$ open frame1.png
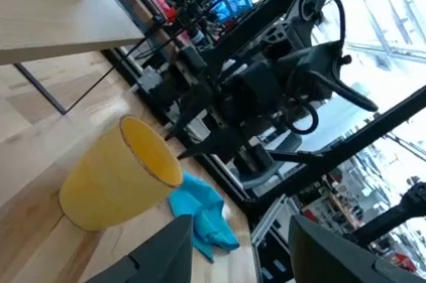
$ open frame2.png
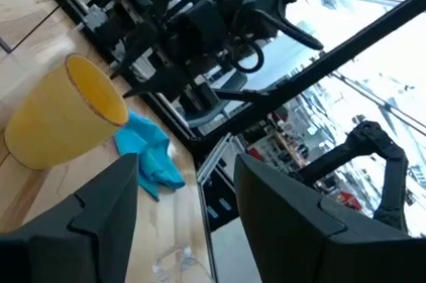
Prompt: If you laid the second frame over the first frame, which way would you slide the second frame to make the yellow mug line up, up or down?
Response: Down.

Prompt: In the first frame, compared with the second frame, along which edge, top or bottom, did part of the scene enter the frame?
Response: Top.

